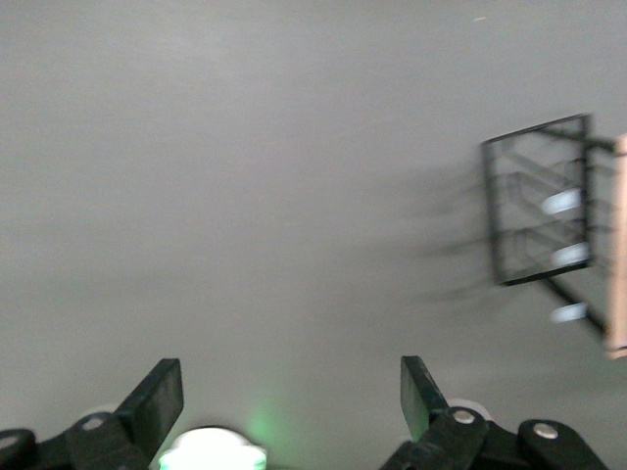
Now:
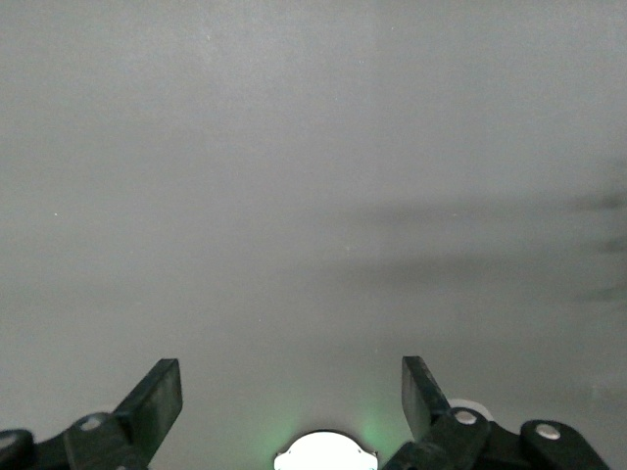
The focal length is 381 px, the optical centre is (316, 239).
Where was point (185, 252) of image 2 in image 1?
[47, 267]
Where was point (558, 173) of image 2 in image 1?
[384, 182]
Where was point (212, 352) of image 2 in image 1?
[90, 358]
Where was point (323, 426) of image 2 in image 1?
[210, 422]
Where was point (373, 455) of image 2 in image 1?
[260, 450]
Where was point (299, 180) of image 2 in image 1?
[140, 197]
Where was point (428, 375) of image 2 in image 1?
on the gripper
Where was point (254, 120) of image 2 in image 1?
[87, 143]
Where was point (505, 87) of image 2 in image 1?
[318, 102]
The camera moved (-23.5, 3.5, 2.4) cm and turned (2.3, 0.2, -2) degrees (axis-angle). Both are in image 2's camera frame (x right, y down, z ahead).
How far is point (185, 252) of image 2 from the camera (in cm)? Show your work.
Match in image 1: (47, 267)
Lens distortion: small
Without the rotation = (47, 267) rotated by (-2.3, -0.2, 2) degrees = (43, 273)
Shift in x = 43 − 185 = -142 px
Pixels from centre = 43 − 316 = -273 px
Depth = (focal length × move right − pixels from centre × move ahead) / shift = (381 × (-23.5) − (-273) × 2.4) / (-142) = (-8953.5 − (-655.2)) / (-142) = -8298.3 / (-142) = 58.4 cm
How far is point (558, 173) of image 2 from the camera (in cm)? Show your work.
Match in image 1: (384, 182)
Lens distortion: small
Without the rotation = (384, 182) rotated by (-2.3, -0.2, 2) degrees = (384, 200)
Shift in x = 384 − 558 = -174 px
Pixels from centre = 384 − 316 = 68 px
Depth = (focal length × move right − pixels from centre × move ahead) / shift = (381 × (-23.5) − 68 × 2.4) / (-174) = (-8953.5 − 163.2) / (-174) = -9116.7 / (-174) = 52.4 cm
